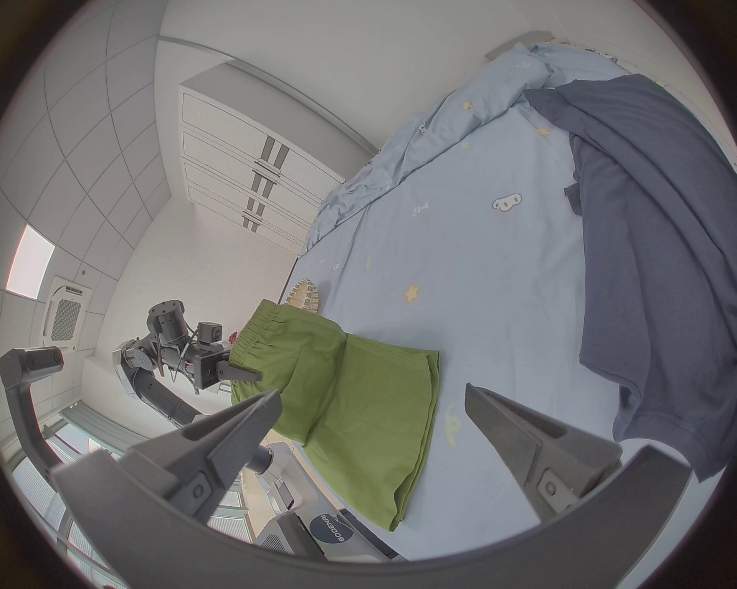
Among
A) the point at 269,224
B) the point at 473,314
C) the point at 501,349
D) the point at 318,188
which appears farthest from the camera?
the point at 269,224

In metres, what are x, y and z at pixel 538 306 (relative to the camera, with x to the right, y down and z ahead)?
(0.202, 0.013, 0.189)

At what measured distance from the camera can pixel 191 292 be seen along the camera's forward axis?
265.8 centimetres

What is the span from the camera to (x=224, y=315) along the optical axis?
2.942 metres

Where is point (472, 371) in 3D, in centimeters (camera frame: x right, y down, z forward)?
(13.2, 9.7, 22.4)

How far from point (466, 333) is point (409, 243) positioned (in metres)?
0.261

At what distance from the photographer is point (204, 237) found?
280.1 cm

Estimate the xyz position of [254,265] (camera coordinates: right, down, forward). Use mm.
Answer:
(-2033, -534, 3279)

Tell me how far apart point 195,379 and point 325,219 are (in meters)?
1.019

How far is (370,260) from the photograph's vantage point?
564 millimetres

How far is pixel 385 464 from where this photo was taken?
0.734 feet

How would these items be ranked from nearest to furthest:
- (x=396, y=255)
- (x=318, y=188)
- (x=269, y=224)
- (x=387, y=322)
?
1. (x=387, y=322)
2. (x=396, y=255)
3. (x=318, y=188)
4. (x=269, y=224)

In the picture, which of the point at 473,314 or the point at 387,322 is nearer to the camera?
the point at 473,314

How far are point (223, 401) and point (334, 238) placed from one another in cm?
355.9

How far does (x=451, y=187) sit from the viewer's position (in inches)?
16.09

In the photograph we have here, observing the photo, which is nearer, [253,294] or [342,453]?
[342,453]

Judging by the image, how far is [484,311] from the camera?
0.803 feet

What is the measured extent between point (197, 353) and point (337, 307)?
394mm

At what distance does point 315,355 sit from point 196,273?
12.263 ft

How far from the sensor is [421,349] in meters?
0.297

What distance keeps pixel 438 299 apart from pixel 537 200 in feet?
0.748

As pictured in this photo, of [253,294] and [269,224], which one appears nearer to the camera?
[269,224]

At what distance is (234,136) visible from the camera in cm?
105.4
